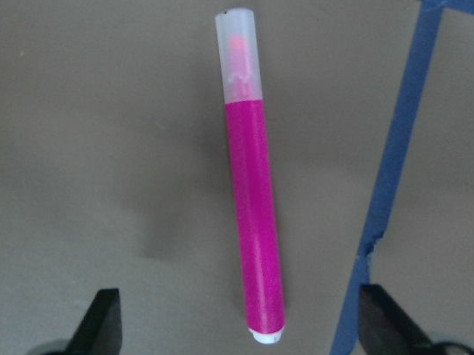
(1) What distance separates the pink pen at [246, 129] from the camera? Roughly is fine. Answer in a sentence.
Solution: The pink pen at [246, 129] lies at roughly 16 centimeters from the camera.
